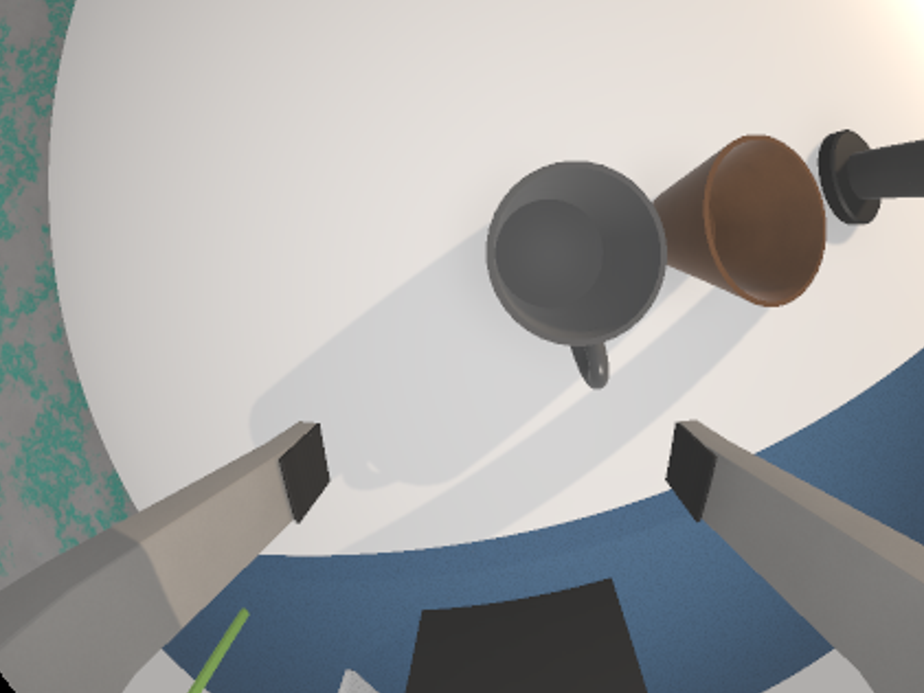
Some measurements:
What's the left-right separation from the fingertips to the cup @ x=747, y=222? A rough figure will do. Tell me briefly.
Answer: About 165 millimetres to the right.
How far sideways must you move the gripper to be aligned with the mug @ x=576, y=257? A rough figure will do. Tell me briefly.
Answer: 53 millimetres to the right to line up with the mug @ x=576, y=257.
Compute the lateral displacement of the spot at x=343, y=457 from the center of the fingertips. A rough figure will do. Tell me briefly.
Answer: From here, 126 millimetres to the left.
